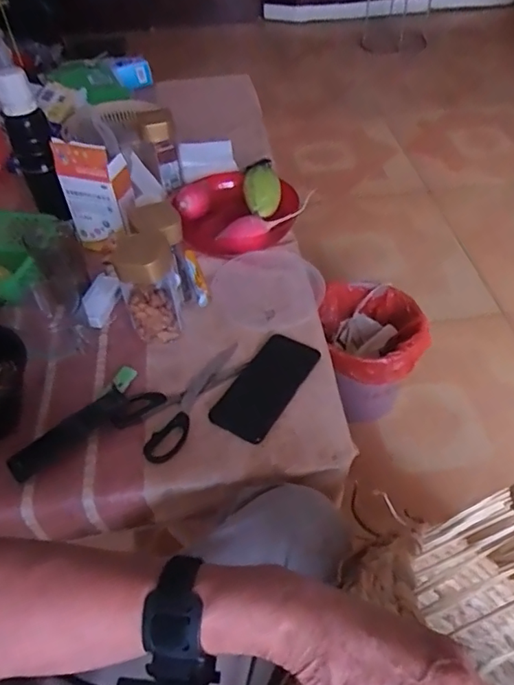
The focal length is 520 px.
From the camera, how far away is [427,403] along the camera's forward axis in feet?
3.813

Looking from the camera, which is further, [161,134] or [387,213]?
[387,213]

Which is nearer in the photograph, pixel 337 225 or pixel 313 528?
pixel 313 528

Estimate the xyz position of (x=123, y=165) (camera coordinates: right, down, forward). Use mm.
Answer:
(-201, -267, 782)

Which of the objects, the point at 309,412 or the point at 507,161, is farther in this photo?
the point at 507,161

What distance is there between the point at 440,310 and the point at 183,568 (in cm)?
143.0

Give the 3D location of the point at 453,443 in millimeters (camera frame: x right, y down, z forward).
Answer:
(429, 221, 1133)

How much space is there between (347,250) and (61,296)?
0.933 m

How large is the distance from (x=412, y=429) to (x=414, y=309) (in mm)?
291

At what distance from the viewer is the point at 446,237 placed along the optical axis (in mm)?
1454

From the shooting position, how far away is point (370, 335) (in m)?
1.106

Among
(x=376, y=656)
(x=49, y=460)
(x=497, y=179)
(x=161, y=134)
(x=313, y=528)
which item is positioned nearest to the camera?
(x=376, y=656)

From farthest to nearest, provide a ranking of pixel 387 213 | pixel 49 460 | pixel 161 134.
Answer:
1. pixel 387 213
2. pixel 161 134
3. pixel 49 460

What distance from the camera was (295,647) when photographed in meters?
0.298

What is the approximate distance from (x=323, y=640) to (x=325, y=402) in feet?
1.175

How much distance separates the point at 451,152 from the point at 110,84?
1233 millimetres

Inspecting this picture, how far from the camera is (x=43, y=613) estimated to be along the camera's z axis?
31.2 cm

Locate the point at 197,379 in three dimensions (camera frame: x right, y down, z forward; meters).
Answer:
(-0.078, 0.048, 0.680)

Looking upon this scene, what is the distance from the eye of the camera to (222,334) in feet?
2.420

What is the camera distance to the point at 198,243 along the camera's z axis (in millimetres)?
858

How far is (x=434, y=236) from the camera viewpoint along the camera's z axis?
4.770 feet

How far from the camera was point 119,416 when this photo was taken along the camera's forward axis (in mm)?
631

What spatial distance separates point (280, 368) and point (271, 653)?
40.2cm
